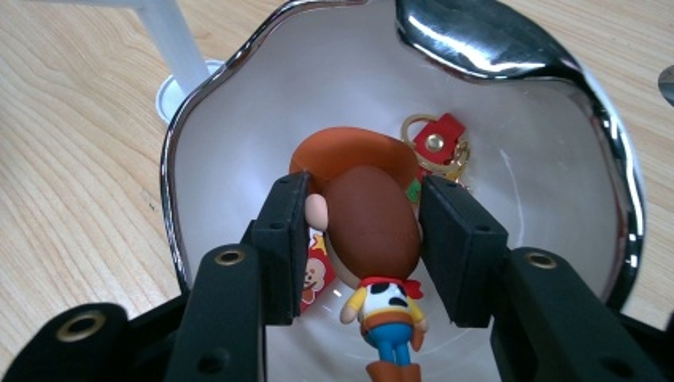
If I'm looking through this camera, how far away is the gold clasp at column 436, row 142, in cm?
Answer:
15.0 cm
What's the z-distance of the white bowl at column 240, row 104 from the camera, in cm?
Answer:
12.8 cm
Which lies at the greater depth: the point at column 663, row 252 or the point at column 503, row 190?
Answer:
The point at column 663, row 252
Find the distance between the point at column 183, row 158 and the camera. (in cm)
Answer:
11.5 cm
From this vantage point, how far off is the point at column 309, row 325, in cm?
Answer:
15.0 cm
